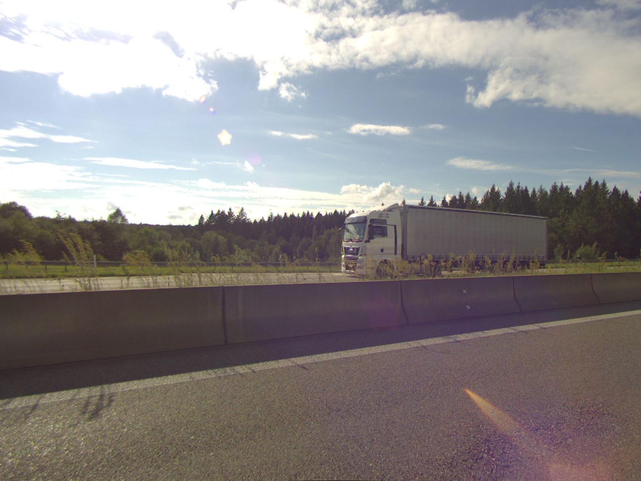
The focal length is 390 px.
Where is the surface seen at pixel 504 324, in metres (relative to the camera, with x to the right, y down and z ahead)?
(3.45, 1.51, 7.23)

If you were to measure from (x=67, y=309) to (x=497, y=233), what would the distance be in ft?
84.5

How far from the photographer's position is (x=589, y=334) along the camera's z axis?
6.50 meters

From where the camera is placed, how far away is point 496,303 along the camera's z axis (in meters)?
8.96

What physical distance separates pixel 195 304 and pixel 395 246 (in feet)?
56.3

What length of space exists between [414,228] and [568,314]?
14511 mm

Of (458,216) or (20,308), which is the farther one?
(458,216)

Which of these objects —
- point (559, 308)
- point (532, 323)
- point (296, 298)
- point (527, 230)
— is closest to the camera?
point (296, 298)

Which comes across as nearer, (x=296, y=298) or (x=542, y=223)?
(x=296, y=298)

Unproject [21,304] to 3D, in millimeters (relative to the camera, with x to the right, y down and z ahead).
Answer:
(-3668, 748, 5008)

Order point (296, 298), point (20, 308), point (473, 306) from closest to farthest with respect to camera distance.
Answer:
point (20, 308) < point (296, 298) < point (473, 306)

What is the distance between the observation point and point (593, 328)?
23.2 feet

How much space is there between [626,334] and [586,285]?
515 centimetres

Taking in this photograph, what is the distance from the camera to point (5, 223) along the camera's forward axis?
2831 inches

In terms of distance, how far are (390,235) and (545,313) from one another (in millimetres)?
13598

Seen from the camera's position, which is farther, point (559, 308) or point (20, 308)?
point (559, 308)

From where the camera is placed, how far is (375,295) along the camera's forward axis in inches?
295

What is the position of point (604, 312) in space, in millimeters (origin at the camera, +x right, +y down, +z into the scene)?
(6383, 1559, 8580)

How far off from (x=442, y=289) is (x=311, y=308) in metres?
3.15

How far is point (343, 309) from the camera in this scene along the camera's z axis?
7.07 meters

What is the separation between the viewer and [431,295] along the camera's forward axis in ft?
26.8

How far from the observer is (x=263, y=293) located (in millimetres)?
6452

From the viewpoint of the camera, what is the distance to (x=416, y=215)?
22.8m
